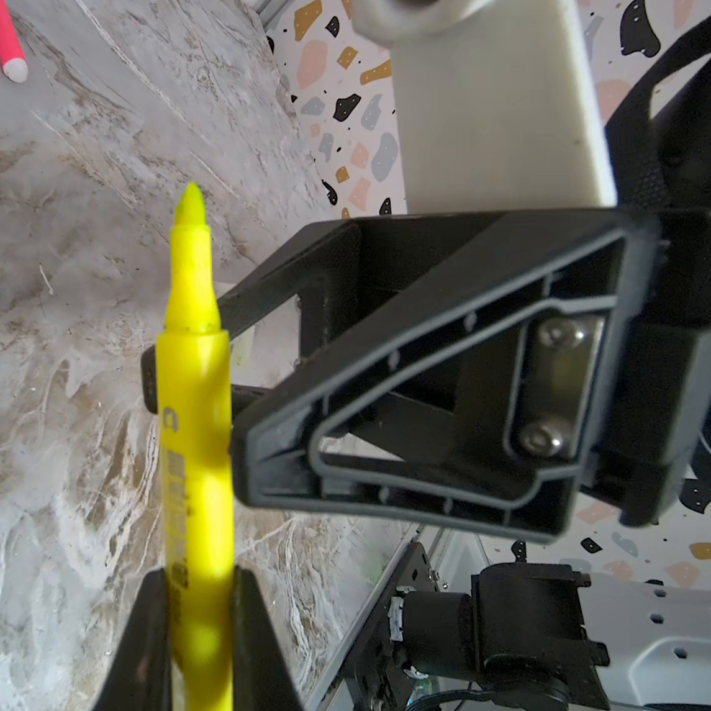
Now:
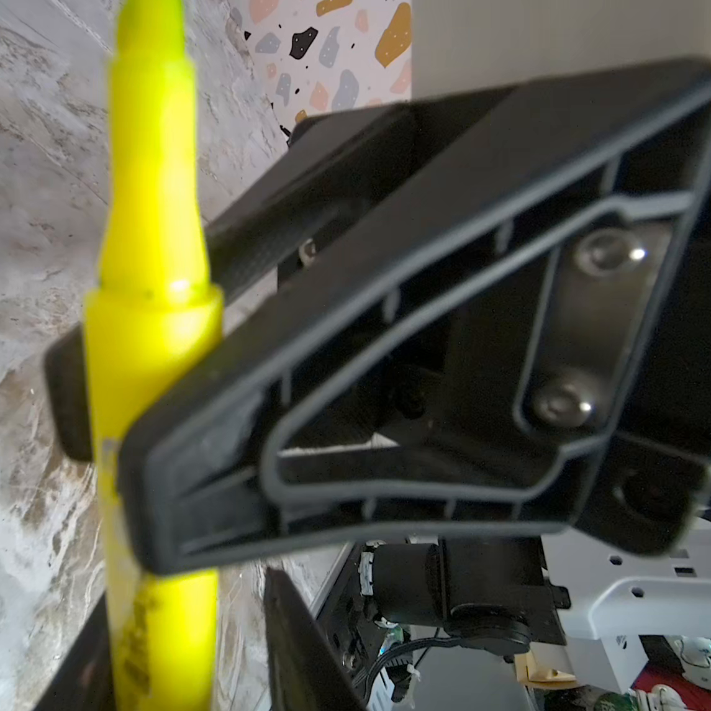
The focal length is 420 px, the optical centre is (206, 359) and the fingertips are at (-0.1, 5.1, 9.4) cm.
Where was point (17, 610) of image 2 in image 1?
[77, 602]
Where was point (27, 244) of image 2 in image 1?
[102, 275]
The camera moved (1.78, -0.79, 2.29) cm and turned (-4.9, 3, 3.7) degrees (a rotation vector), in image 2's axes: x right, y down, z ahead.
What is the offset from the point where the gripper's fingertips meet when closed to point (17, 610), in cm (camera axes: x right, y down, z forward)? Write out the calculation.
Match in image 1: (77, 602)
Lens distortion: small
With the camera's turn undone = (77, 602) rotated by (4.9, -3, -3.7) degrees = (73, 568)
Parallax in x = 73 - 17 = 56 px
Pixels from centre = 73 - 206 = -133 px
Depth = (focal length * move right - pixels from centre * move ahead) / parallax = (420 * 1.78 - (-133) * 2.29) / 56 = (747.6 - (-304.57)) / 56 = 1052.17 / 56 = 18.8 cm
Right of the camera: about -8.5 cm
Down from the camera: about 10.5 cm
Offset = (right, down, depth) - fingertips = (-8.5, 10.5, 18.8) - (-0.1, 5.1, 9.4) = (-8.4, 5.4, 9.4) cm
Between the fingers? no
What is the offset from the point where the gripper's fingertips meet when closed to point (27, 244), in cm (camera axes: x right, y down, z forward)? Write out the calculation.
Match in image 1: (102, 275)
Lens distortion: small
With the camera's turn undone = (102, 275) rotated by (4.9, -3, -3.7) degrees = (69, 243)
Parallax in x = 69 - 27 = 42 px
Pixels from centre = 69 - 206 = -137 px
Depth = (focal length * move right - pixels from centre * move ahead) / parallax = (420 * 1.78 - (-137) * 2.29) / 42 = (747.6 - (-313.73)) / 42 = 1061.33 / 42 = 25.3 cm
Right of the camera: about -10.8 cm
Down from the camera: about -6.5 cm
Offset = (right, down, depth) - fingertips = (-10.8, -6.5, 25.3) - (-0.1, 5.1, 9.4) = (-10.7, -11.6, 15.9) cm
Between the fingers? no
